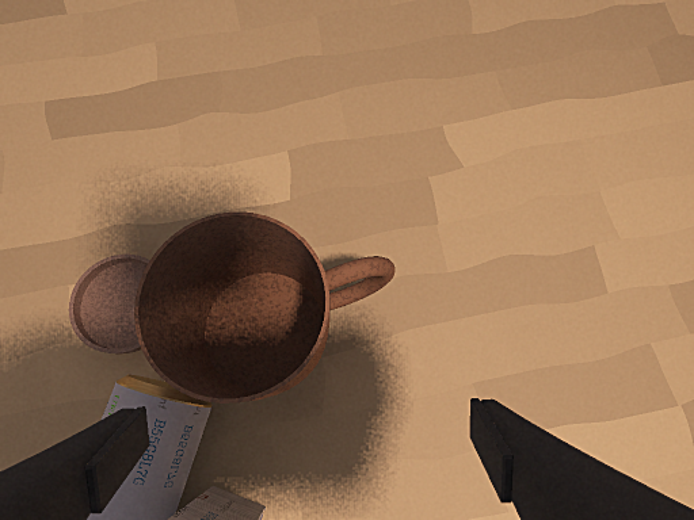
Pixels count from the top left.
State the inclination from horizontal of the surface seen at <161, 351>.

approx. 89 deg

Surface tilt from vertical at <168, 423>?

approx. 57 deg

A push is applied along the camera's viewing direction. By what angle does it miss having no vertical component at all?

approx. 74 deg

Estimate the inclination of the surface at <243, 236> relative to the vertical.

approx. 1 deg

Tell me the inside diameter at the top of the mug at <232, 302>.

approx. 8.1 centimeters

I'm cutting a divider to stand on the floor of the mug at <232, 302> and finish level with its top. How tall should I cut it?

approx. 9.7 centimeters

